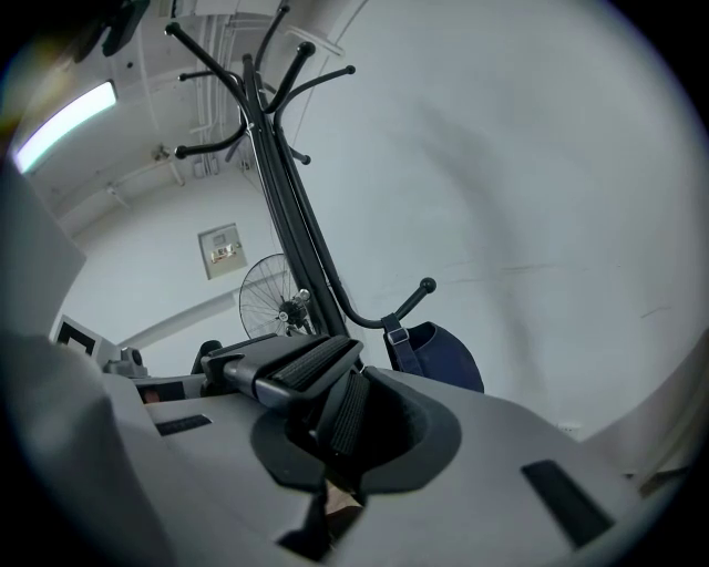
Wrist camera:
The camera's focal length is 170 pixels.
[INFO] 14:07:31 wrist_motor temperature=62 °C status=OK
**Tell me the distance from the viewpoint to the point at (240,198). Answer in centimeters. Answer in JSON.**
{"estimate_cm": 179.4}

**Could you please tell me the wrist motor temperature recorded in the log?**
62 °C

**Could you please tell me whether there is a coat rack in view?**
Yes, a dark coat rack stands near the wall.

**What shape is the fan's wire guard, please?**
The fan's wire guard is round.

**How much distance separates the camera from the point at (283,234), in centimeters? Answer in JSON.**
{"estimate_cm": 17.9}

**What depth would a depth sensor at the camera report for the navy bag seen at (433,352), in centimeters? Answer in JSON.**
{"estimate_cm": 17.4}

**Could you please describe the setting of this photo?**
An indoor room with white walls

